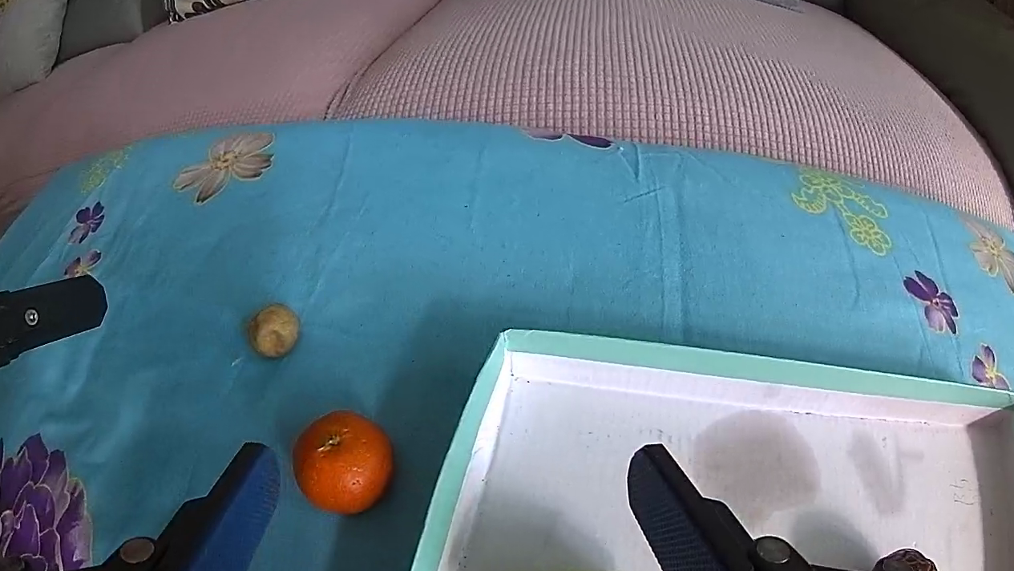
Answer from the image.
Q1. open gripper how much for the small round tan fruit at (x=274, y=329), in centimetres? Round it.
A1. 3 centimetres

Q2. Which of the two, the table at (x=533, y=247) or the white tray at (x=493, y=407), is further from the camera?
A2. the table

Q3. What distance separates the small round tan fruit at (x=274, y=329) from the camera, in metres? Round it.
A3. 0.22 metres

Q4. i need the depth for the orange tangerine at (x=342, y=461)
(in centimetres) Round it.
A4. 16 centimetres

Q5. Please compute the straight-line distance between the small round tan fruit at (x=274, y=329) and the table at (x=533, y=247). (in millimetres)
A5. 133 millimetres

